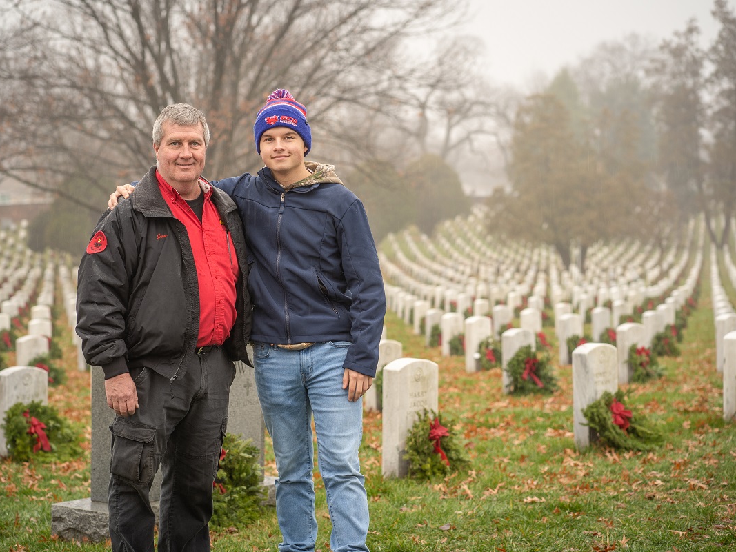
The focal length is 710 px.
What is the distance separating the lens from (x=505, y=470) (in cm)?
550

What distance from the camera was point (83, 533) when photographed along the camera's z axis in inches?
162

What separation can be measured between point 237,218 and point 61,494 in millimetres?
3057

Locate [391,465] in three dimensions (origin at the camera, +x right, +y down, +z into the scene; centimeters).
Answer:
(18, 143, 537)

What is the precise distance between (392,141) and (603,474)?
123 ft

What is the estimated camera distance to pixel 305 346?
10.2 ft

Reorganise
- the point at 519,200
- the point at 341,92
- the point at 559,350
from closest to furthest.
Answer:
the point at 559,350, the point at 341,92, the point at 519,200

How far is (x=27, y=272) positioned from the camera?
25.7m

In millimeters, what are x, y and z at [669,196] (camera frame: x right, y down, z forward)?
(14339, -3760, 34010)

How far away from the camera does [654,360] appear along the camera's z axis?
975cm

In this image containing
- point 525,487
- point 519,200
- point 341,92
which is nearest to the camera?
point 525,487

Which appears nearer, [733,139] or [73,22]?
[73,22]

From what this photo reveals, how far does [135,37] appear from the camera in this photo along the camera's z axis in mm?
13366

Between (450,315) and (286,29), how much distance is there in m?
6.19

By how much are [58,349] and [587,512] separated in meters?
9.74

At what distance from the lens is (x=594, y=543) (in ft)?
12.8

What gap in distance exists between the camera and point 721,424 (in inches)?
257

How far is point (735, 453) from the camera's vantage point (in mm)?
5475

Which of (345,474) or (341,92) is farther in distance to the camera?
(341,92)

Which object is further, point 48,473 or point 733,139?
point 733,139

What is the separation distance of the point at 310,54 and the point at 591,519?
1162 centimetres

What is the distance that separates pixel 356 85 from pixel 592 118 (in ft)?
133

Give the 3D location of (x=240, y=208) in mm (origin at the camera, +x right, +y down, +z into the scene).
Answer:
(-597, -318, 3291)
